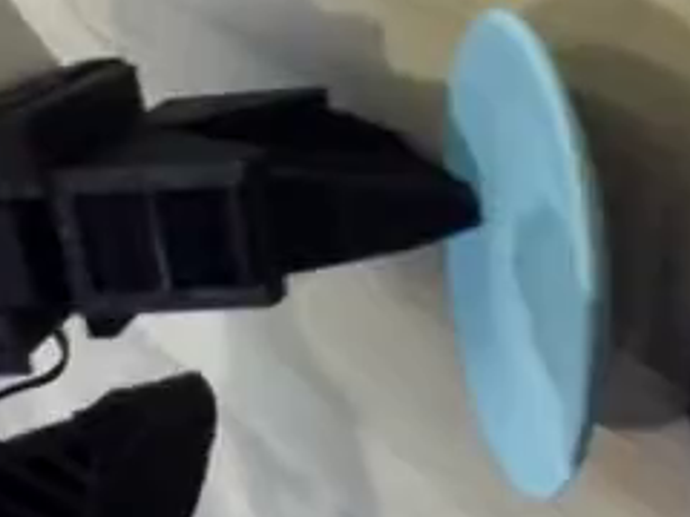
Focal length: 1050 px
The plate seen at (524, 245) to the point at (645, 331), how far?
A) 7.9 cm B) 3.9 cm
B)
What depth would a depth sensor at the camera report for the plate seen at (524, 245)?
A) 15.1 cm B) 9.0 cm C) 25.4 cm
C)
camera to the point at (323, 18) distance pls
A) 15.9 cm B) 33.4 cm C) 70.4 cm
B)
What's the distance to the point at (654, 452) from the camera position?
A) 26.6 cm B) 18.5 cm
A)
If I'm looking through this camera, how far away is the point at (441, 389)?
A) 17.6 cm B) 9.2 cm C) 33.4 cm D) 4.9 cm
C)
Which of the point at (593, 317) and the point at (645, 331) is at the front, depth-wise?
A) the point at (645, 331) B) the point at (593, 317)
B)
